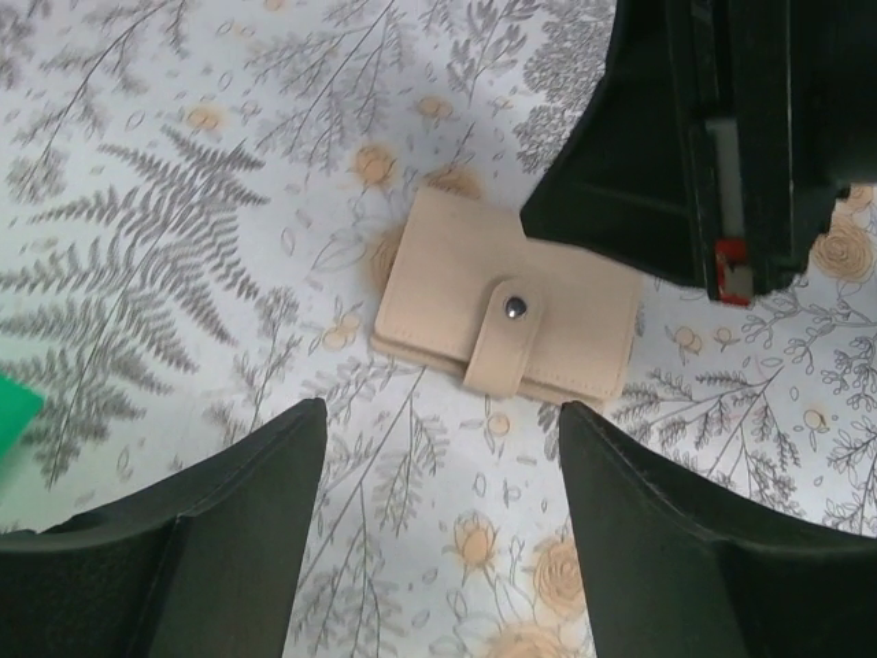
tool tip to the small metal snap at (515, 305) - 10 cm
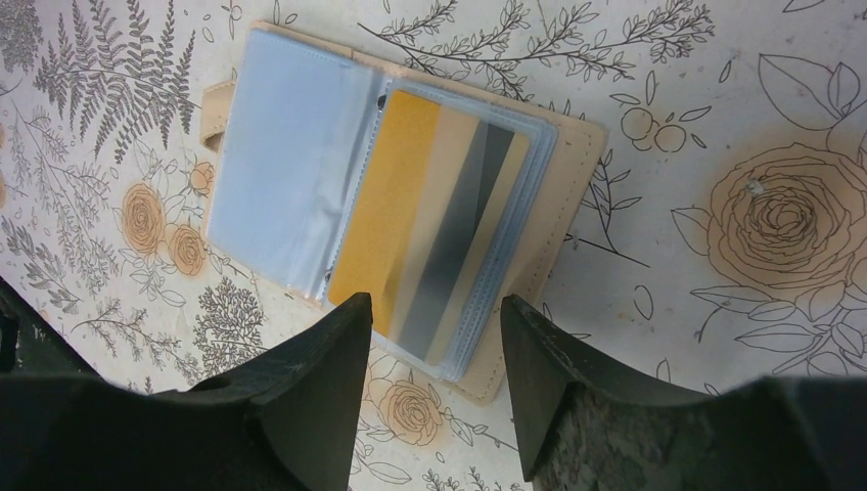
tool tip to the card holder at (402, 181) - 5 cm
